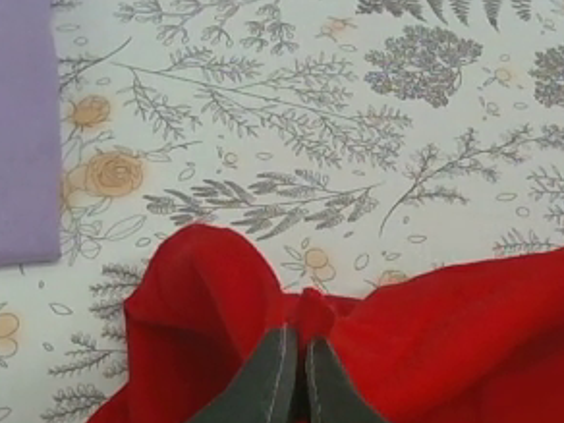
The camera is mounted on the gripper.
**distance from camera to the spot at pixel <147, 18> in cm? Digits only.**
41.8

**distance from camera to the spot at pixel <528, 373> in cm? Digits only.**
33.1

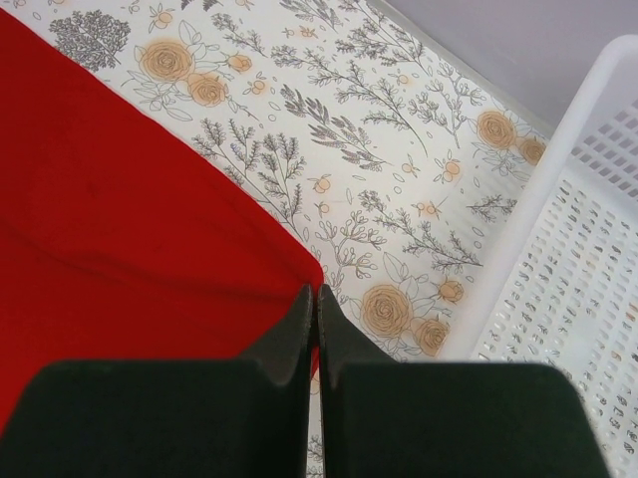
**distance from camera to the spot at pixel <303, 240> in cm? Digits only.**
29.0

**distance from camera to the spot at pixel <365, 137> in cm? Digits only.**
32.6

